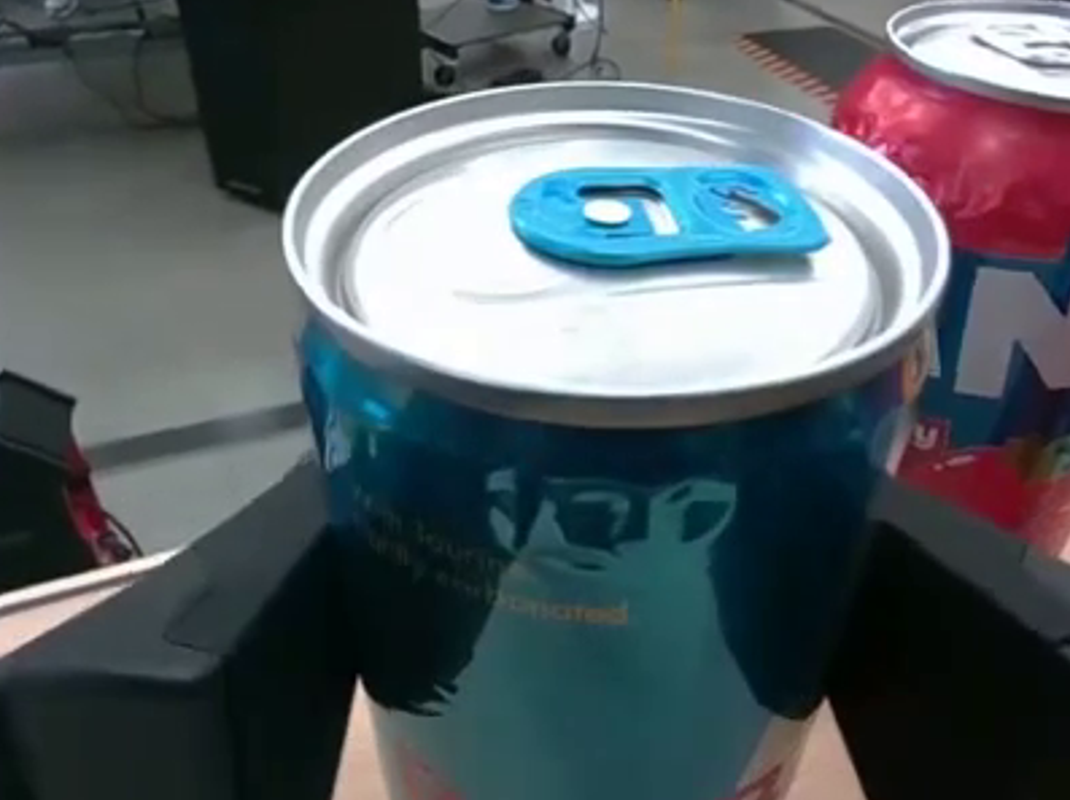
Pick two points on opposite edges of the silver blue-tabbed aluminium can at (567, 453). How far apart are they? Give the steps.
Physical size ≈ 4.7 cm
Edge pixels: (319, 453), (896, 453)
Size in the image = 896 - 319 = 577 px
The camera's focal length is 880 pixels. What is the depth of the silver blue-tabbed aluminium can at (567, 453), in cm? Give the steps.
Distance = focal length * physical size / size in the image = 880 * 4.7 / 577 = 7.2 cm
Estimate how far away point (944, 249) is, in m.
0.07
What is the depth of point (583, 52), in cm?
307.0
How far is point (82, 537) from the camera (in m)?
1.04
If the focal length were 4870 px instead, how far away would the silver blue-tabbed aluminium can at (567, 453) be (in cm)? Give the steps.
Distance = focal length * physical size / size in the image = 4870 * 4.7 / 577 = 39.7 cm
